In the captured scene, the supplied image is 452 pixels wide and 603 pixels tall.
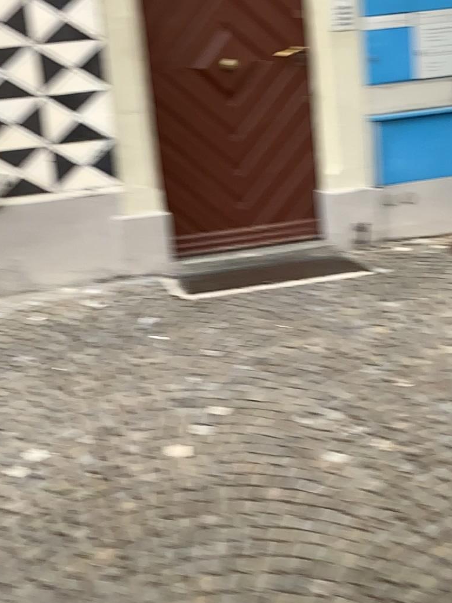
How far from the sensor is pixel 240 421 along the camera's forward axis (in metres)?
3.52

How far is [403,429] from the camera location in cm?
332

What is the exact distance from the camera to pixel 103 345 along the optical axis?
14.8 feet

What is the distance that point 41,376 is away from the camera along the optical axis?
4.21 metres

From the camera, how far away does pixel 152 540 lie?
2811mm

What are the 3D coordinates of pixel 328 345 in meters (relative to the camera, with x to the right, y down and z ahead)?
(0.45, 0.20, 4.17)

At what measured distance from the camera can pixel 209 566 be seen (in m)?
2.65

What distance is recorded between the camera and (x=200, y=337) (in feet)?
14.6

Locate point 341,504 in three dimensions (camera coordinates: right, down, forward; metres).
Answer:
(0.35, 0.62, 2.89)

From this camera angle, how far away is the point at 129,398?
3.84 m

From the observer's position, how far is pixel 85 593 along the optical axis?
2593 mm
